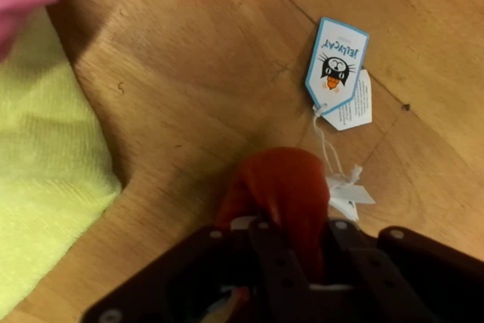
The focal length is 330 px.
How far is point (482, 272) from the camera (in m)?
0.10
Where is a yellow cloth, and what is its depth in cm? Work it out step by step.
Location: (21, 205)
Opposite edges: (25, 26), (25, 297)
Size in pixels = 297 − 26 = 271 px
Real size ≈ 13.6 cm
Distance = focal length × real size ÷ size in pixels = 330 × 13.6 ÷ 271 = 16.6 cm
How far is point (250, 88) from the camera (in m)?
0.19
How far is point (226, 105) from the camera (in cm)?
18.8
